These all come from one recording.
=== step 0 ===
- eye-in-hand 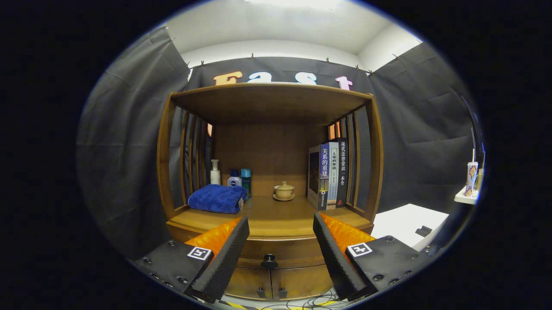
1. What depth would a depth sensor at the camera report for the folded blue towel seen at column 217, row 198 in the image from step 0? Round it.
15 inches
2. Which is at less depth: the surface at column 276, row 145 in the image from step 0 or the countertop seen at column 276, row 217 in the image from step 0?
the countertop seen at column 276, row 217 in the image from step 0
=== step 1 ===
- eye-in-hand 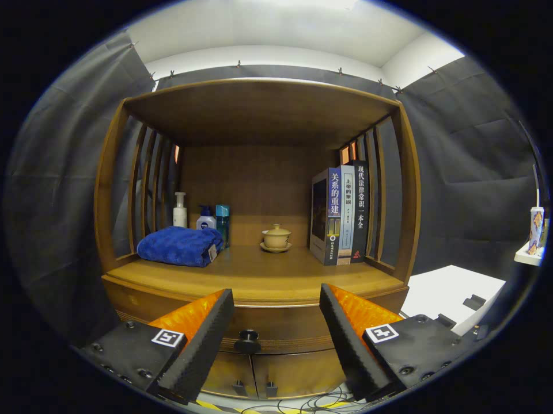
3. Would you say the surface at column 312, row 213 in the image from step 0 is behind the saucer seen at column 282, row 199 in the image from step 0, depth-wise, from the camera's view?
nope
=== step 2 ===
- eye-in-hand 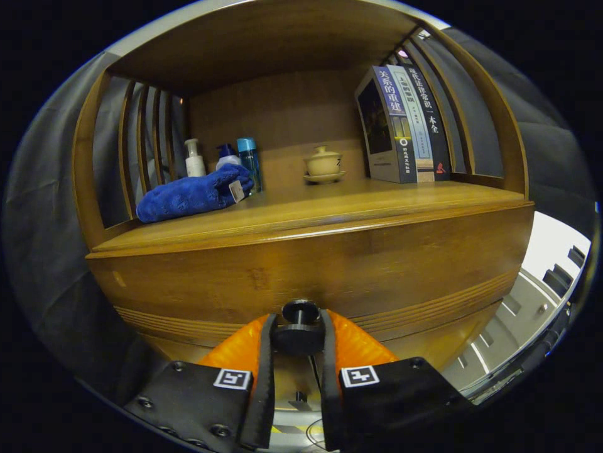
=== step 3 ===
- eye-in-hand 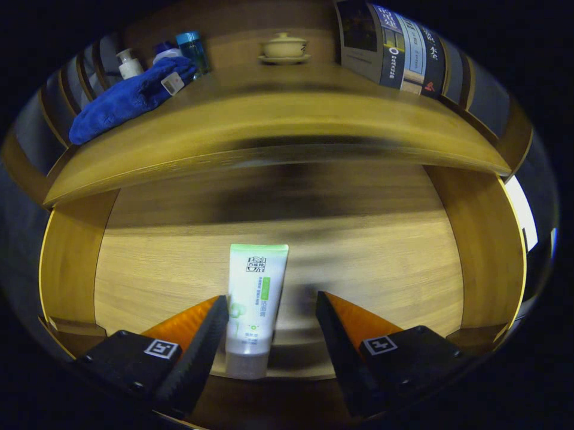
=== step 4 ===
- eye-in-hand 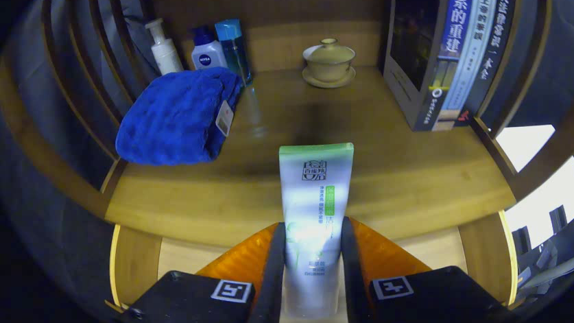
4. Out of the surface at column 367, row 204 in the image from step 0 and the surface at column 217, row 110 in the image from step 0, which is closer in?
the surface at column 367, row 204 in the image from step 0
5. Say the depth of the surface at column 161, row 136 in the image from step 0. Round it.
10 inches
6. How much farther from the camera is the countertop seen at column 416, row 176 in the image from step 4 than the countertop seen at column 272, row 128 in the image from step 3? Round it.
5 inches
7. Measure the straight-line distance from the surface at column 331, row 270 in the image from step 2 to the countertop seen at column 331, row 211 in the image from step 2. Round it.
2 inches
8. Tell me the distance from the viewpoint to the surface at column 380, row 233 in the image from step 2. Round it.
5 inches
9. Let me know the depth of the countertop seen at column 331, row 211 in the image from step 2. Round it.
6 inches
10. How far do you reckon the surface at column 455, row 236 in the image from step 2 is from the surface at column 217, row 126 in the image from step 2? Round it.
22 inches
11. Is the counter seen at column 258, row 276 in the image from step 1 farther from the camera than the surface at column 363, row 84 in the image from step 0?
nope
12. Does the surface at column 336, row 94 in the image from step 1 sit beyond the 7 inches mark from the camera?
yep
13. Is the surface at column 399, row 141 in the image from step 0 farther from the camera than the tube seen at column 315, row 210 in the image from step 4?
yep
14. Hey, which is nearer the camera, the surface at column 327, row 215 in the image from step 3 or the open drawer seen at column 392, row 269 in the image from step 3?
the open drawer seen at column 392, row 269 in the image from step 3
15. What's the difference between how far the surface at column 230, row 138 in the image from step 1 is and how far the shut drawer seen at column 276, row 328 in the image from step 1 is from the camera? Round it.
12 inches
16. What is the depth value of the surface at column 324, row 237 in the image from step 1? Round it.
16 inches
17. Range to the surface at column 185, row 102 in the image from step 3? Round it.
6 inches
